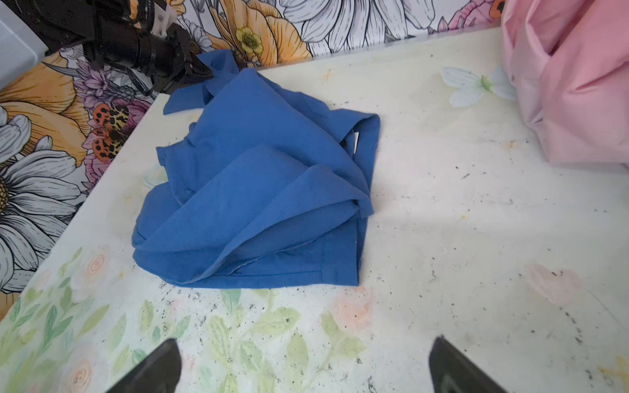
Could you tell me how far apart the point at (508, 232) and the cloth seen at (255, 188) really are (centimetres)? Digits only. 26.6
